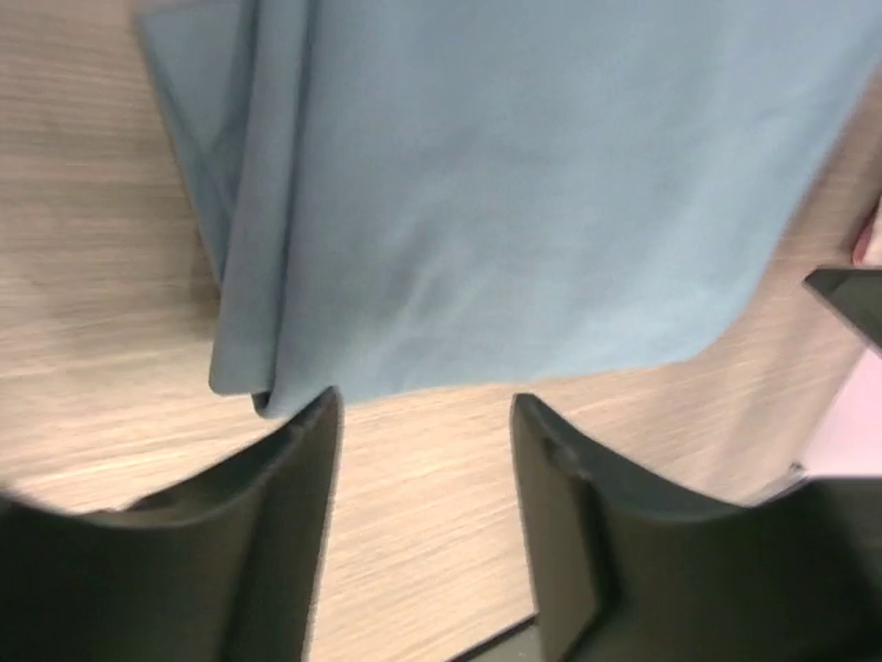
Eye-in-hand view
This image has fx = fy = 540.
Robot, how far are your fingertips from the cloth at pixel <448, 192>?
5.8 cm.

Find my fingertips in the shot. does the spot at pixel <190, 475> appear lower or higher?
Lower.

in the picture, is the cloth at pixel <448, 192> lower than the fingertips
No.

